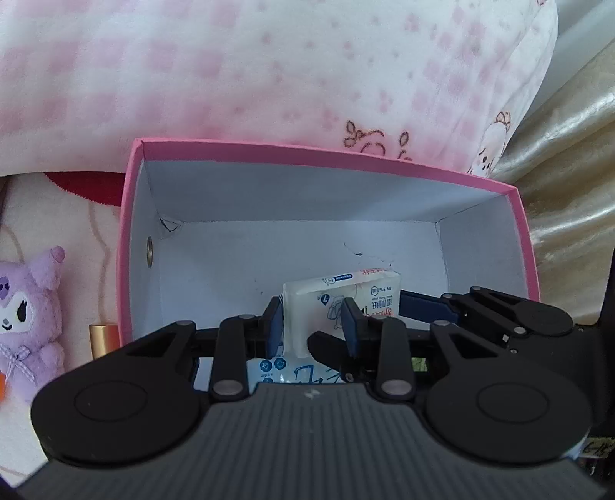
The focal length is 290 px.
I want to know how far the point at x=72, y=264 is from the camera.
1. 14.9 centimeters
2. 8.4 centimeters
1
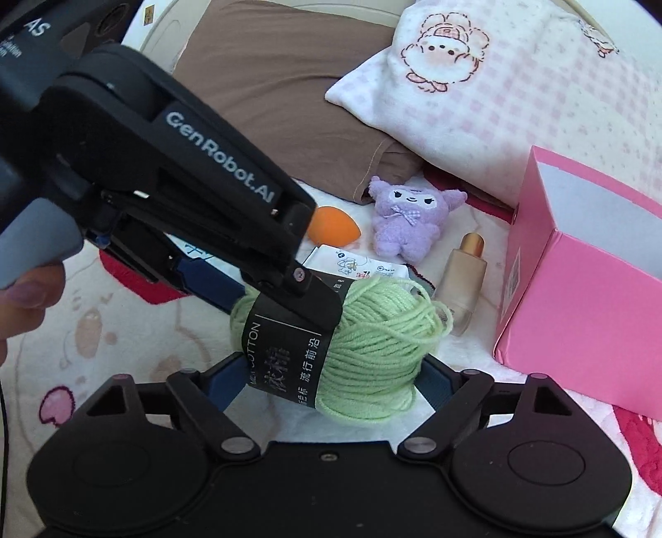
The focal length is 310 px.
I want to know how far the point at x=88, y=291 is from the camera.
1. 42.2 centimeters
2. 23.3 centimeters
2
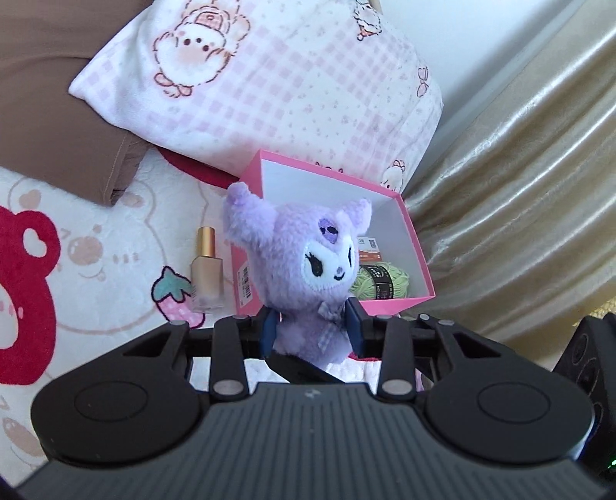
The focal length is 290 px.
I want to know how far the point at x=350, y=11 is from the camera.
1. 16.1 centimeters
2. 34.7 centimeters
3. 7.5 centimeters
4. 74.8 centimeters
2
